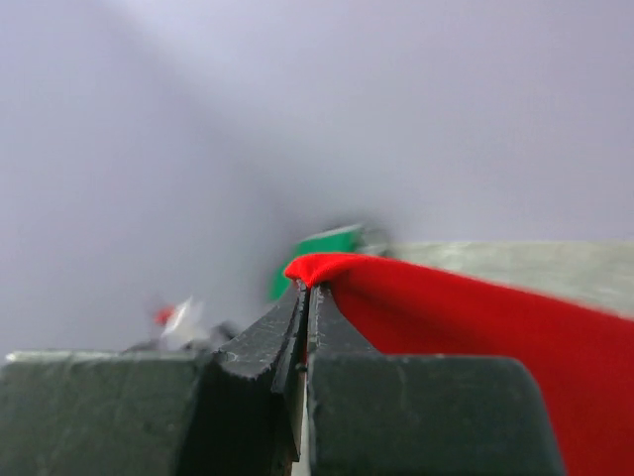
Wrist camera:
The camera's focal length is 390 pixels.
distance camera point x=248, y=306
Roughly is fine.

about 1.08 m

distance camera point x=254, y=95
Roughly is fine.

about 0.81 m

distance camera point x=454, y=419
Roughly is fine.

about 0.03 m

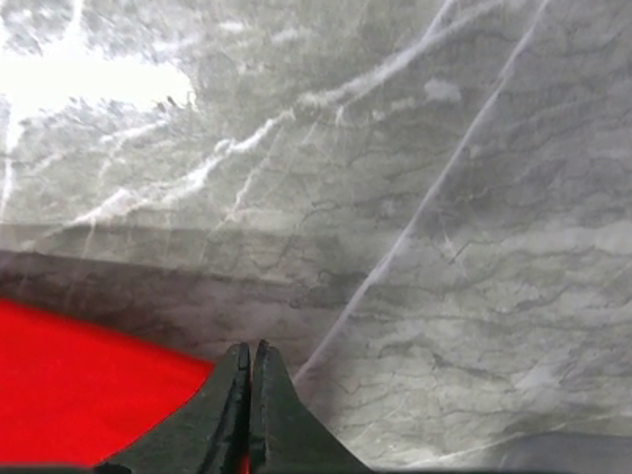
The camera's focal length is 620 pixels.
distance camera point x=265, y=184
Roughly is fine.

about 0.17 m

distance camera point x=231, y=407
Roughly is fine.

about 0.10 m

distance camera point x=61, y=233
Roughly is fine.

about 0.18 m

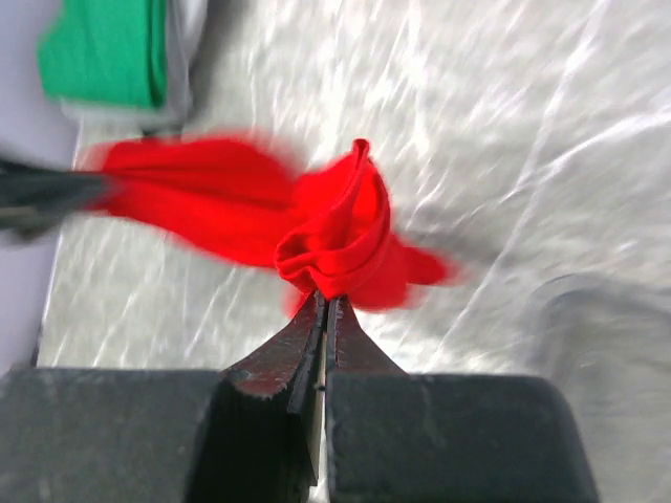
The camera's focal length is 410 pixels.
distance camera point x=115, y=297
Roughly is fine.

about 0.63 m

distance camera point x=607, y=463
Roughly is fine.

about 0.39 m

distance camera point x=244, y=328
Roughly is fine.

about 0.55 m

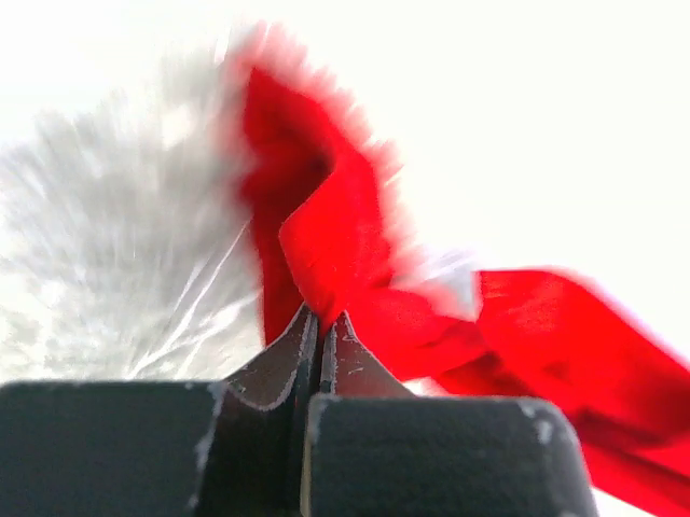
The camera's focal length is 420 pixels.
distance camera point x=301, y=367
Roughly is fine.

about 0.09 m

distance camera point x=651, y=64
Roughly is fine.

about 0.56 m

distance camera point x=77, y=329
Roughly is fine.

about 0.26 m

